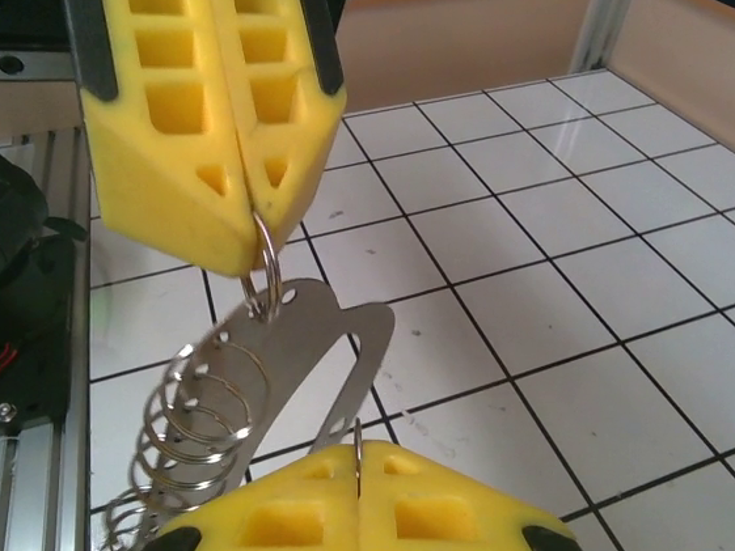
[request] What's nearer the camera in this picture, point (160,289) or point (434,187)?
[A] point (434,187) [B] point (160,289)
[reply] [B]
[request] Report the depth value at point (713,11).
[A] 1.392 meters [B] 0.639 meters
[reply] [B]
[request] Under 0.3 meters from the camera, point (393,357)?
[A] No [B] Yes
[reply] [A]
